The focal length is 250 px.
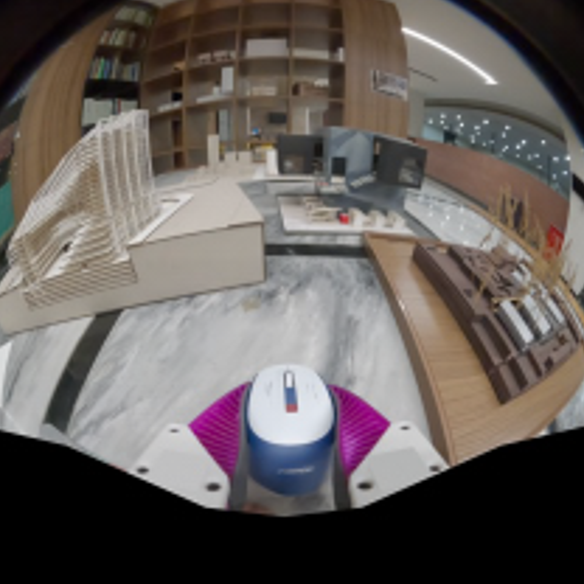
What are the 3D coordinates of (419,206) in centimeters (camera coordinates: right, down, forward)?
(46.4, -30.9, 76.4)

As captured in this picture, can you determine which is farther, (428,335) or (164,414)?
(428,335)

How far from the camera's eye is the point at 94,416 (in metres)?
0.147

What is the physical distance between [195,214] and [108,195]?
0.424 feet

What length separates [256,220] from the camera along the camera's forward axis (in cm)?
27.9

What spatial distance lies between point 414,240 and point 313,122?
6.348m

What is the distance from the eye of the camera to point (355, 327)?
0.888 feet

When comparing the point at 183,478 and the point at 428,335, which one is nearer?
the point at 183,478

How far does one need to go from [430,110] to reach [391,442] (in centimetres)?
840.4

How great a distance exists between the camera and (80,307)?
9.52 inches

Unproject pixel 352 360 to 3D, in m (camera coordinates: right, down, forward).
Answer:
(0.060, 0.068, 0.231)

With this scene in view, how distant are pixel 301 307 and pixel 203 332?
4.66 inches

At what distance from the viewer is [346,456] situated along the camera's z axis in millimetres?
81

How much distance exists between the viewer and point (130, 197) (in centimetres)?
24.7

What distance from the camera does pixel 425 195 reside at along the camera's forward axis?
980 mm

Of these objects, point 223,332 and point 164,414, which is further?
point 223,332

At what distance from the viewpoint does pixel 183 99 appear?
1.690m

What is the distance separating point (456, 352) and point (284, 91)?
2832 millimetres

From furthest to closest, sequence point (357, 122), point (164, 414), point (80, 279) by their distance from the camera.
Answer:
point (357, 122) → point (80, 279) → point (164, 414)

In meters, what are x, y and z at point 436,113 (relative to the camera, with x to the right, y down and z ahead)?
(4.446, -5.397, 4.810)

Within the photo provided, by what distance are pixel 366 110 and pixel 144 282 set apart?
103.32 inches

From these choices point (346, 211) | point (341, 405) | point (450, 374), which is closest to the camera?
point (341, 405)

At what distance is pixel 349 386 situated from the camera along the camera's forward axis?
0.682 ft
